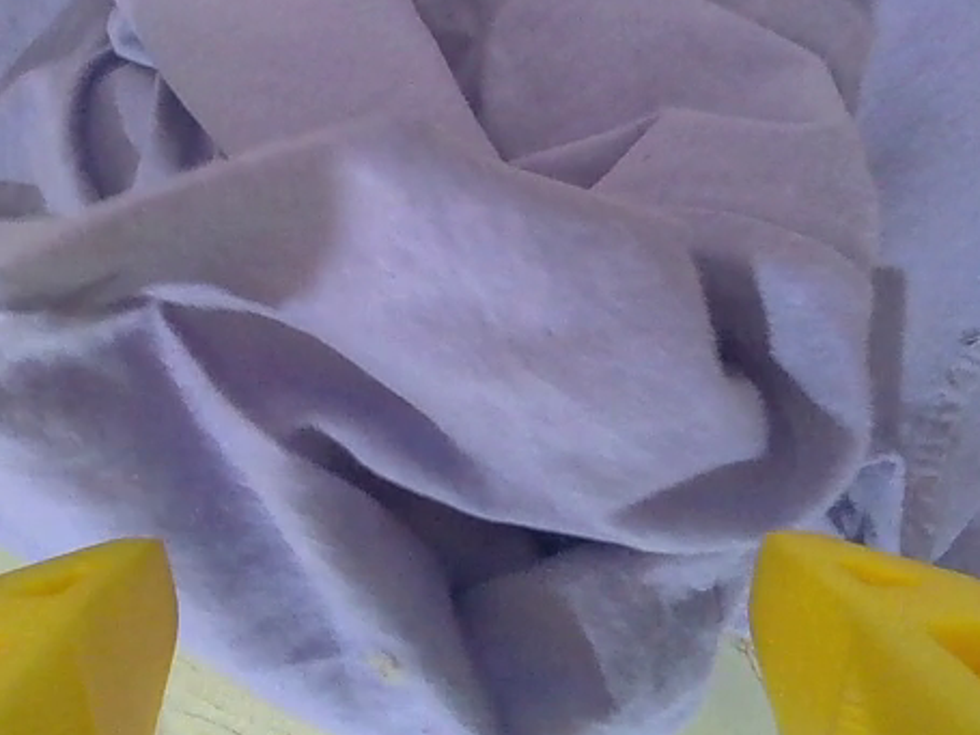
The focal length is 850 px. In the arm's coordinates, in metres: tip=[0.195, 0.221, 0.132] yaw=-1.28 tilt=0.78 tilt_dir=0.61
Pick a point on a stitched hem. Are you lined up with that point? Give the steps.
Stitched hem: at (974, 356)
Spot straight below the gripper: (548, 554)
Error right in the image ≈ 0.081 m
Error up in the image ≈ 0.036 m
Image right, in the arm's axes = (cos(yaw), sin(yaw)) = (cos(-1.28), sin(-1.28)) = (0.287, -0.958)
Image up, in the arm's axes = (-sin(yaw), cos(yaw)) = (0.958, 0.287)
Move = error right × image right + error up × image up = 0.081 × (0.287, -0.958) + 0.036 × (0.958, 0.287) = (0.058, -0.067) m
Goal = tip + move = (0.195, 0.221) + (0.058, -0.067) = (0.253, 0.154) m
Length of the move = √(0.058² + (-0.067)²) = 0.089 m
Lined up (within 0.02 m)? 0.089 ≥ 0.02, so no
